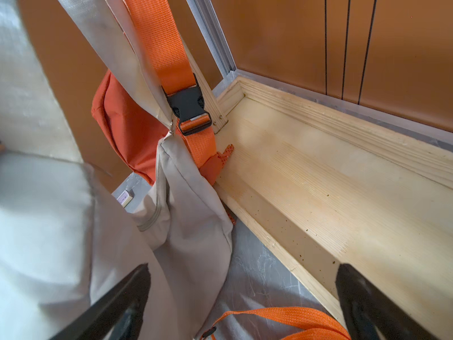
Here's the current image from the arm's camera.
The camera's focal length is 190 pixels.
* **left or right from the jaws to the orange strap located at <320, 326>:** Right.
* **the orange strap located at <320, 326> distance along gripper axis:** 7cm.
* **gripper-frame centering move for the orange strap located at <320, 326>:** Right 9cm; down 18cm.
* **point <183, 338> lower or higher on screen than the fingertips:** Lower.
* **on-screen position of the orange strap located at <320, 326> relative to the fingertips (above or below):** Below.
